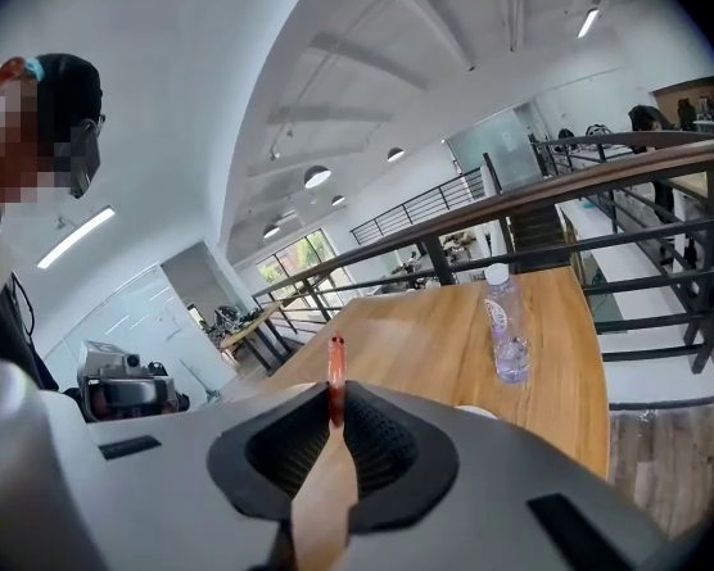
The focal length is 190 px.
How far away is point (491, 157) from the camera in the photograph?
3.97m

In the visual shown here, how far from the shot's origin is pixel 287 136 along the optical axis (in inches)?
104.28

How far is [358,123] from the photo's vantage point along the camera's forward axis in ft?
11.34

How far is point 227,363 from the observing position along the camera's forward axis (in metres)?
2.38

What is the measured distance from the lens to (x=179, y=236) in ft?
6.77

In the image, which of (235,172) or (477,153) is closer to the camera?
(235,172)

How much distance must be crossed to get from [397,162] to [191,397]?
694.0 cm

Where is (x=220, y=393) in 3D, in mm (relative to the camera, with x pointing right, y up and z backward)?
(-1948, -1558, -2178)

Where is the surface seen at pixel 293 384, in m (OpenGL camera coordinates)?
(-0.219, -0.348, -0.612)

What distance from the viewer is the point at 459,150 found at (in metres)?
4.35

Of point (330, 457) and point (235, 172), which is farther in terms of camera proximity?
point (235, 172)

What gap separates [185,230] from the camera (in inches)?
83.48

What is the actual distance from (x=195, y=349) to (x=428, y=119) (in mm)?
6568

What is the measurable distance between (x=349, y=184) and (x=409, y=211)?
2.02 meters

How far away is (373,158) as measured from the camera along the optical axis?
16.370ft

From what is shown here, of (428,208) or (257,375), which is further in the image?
(428,208)

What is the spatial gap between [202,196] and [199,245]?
742mm

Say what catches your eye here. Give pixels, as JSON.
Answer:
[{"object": "clear plastic bottle", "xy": [509, 329]}, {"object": "thin orange-red shrimp", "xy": [334, 359]}, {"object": "railing", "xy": [646, 213]}]
